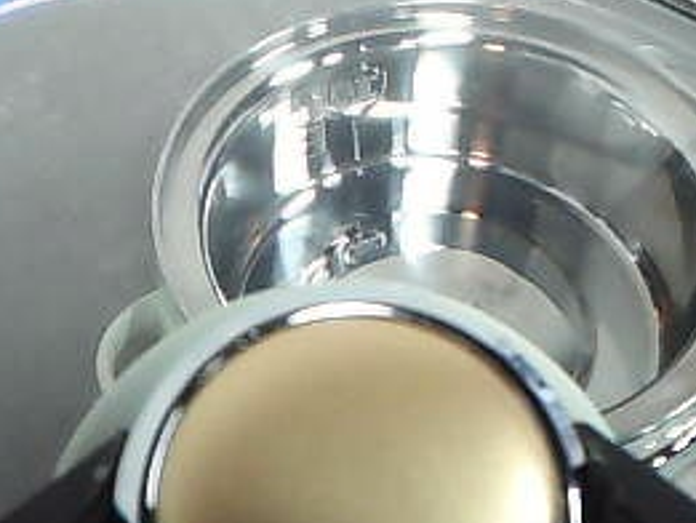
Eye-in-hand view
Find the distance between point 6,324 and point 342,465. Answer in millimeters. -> About 513 millimeters
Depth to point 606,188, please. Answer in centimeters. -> About 47.6 centimeters
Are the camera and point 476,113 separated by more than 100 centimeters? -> No
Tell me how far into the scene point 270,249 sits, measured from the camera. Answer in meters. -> About 0.503 meters
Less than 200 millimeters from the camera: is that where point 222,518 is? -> Yes
